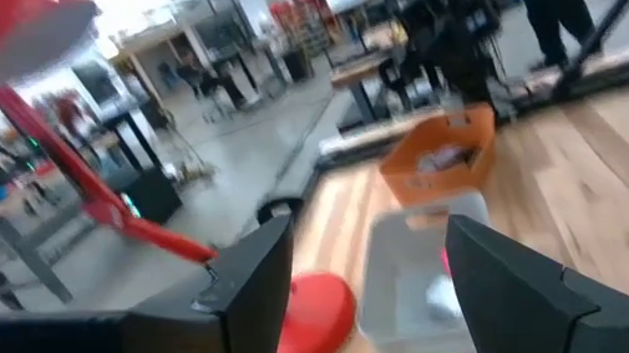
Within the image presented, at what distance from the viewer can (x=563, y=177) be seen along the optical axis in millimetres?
546

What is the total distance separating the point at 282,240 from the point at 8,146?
4.160m

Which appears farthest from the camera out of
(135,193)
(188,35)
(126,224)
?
(188,35)

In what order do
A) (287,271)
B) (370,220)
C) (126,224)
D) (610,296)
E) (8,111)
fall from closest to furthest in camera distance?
(610,296) → (287,271) → (8,111) → (126,224) → (370,220)

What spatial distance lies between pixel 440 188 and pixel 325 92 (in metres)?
4.523

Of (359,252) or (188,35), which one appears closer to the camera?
(359,252)

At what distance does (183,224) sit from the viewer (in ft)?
11.396

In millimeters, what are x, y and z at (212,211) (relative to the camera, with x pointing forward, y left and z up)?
(3456, 848, -297)

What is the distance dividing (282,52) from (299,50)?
0.728 feet

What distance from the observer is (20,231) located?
3216 millimetres

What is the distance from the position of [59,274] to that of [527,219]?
173.91 inches

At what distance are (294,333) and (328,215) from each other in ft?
0.970

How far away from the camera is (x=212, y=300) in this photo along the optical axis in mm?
64

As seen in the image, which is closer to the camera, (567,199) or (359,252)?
(567,199)

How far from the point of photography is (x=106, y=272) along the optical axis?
3.562 meters

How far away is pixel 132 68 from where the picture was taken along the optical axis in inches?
189.06

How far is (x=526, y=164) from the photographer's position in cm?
61.2

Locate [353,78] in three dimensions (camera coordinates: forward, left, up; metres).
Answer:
(1.816, -0.178, 0.444)

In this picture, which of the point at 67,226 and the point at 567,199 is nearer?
the point at 567,199

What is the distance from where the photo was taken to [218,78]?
16.751 ft

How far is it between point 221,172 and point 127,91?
115.1 cm

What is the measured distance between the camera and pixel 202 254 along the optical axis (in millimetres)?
493

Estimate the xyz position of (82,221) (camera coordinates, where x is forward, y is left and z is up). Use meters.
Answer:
(3.889, 2.144, -0.421)
